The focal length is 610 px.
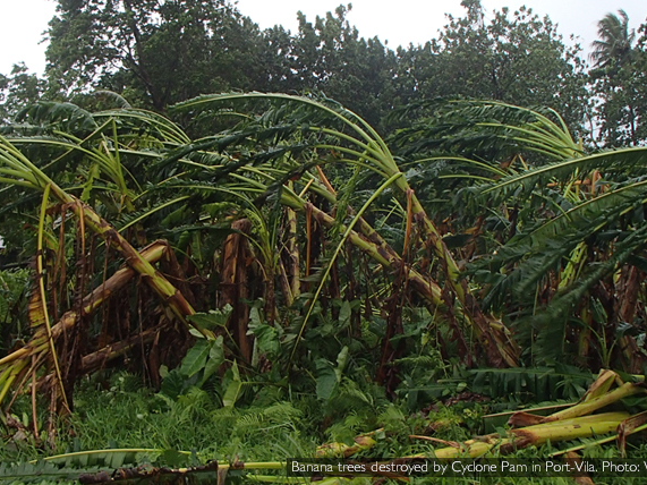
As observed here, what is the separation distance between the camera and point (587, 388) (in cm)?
243

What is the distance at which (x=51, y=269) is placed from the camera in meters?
3.27

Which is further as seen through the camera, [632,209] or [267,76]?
[267,76]

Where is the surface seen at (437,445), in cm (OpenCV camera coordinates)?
(42, 74, 225)

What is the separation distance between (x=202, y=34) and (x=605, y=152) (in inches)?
876

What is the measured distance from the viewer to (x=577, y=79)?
83.2 ft

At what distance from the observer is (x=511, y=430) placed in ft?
6.94

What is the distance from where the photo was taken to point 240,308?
11.0 ft

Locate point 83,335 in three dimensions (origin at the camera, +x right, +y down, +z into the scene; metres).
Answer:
(-1.01, 0.39, 2.51)

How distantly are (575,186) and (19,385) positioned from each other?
3.37 meters

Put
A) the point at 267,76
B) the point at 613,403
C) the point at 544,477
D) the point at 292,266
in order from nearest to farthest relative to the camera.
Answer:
the point at 544,477 < the point at 613,403 < the point at 292,266 < the point at 267,76

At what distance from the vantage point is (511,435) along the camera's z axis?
205 cm

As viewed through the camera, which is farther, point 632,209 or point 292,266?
point 292,266

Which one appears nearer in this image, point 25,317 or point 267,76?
point 25,317

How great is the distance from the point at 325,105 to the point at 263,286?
1.10 m

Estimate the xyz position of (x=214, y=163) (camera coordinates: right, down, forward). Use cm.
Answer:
(-62, -45, 346)

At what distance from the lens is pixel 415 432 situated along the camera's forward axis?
2.33 m

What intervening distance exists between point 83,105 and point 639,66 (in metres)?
20.3

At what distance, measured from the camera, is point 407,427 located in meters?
2.31

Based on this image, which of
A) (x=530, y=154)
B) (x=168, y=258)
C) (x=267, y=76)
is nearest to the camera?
(x=168, y=258)

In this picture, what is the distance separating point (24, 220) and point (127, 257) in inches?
59.6

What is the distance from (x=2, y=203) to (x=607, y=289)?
3.42m

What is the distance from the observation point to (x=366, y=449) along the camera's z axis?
2.18 metres
